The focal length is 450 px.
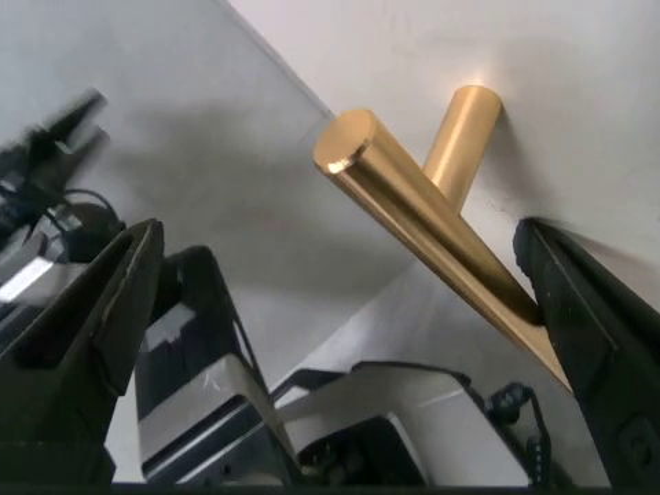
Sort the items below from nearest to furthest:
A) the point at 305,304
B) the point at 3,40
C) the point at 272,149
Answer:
the point at 3,40 < the point at 272,149 < the point at 305,304

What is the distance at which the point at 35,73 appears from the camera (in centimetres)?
53.6

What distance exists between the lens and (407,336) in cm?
87.8

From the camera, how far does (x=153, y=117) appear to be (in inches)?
23.88

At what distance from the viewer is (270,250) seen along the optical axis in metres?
0.800

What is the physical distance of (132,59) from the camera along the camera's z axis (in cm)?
56.0

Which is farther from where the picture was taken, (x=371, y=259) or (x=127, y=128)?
(x=371, y=259)

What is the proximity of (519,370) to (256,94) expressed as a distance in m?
0.587

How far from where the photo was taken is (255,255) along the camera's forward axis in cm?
79.6

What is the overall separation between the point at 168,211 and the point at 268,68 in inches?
10.64

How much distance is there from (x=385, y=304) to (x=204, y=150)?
0.495m

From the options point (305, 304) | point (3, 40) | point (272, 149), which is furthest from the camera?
point (305, 304)

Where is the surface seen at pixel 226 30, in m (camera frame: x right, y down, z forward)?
(-0.132, -0.276, 0.562)

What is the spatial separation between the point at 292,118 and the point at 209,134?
0.399 feet

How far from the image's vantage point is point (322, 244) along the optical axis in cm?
82.0

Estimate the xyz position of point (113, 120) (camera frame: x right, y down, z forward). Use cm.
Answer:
(-29.6, -17.4, 59.7)

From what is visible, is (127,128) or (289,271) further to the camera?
(289,271)

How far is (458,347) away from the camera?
807 mm

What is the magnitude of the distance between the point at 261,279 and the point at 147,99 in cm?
37.8

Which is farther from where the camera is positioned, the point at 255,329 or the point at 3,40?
the point at 255,329

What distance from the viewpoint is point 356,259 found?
0.871 m

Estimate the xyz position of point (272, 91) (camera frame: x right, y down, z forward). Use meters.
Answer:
(-0.080, -0.219, 0.625)

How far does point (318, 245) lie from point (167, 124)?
1.099ft
